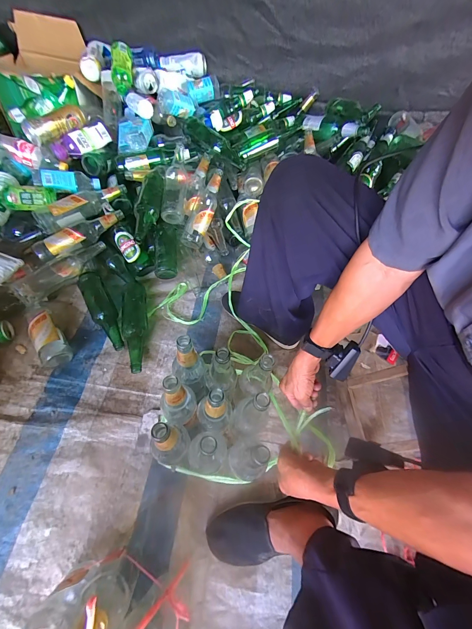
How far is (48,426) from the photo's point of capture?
606 millimetres

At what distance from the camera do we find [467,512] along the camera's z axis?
0.230m

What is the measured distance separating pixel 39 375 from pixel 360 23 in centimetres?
140.6

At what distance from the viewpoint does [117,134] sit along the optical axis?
92.8 centimetres

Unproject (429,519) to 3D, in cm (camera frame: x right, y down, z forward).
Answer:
(18.1, 19.2, 24.9)

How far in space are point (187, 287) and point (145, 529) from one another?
605 mm

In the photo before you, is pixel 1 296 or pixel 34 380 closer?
pixel 34 380

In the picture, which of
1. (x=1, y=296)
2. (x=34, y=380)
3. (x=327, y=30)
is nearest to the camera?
(x=34, y=380)

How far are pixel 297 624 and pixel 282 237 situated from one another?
52.8cm

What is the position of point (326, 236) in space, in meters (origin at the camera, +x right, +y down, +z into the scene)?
(0.139, -0.121, 0.411)

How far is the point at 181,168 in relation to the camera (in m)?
0.862

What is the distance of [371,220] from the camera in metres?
0.388

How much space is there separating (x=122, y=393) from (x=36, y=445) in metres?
0.197

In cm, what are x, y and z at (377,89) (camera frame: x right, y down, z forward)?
(51.7, -82.3, 97.6)

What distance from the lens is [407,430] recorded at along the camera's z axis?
0.673 meters

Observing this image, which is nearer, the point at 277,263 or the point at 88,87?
the point at 277,263

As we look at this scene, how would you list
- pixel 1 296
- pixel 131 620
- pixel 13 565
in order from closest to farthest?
pixel 131 620, pixel 13 565, pixel 1 296

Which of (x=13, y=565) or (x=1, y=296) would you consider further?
(x=1, y=296)

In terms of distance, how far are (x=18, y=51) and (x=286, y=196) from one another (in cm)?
136.9

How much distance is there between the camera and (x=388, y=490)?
29.6 cm

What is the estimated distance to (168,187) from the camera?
33.05 inches

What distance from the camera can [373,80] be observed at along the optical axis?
0.957 meters

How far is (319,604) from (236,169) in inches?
41.14
